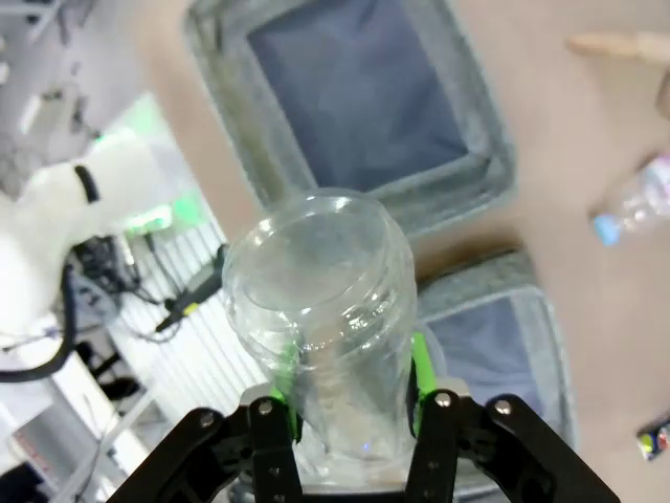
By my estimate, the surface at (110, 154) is 485 millimeters from the camera.
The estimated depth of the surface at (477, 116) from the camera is 318 millimeters.
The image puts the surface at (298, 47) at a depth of 349 millimeters.
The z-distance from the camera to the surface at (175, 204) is 603 millimeters.
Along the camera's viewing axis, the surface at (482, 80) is 259 millimeters out.
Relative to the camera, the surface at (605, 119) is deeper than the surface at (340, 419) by 187 millimeters.
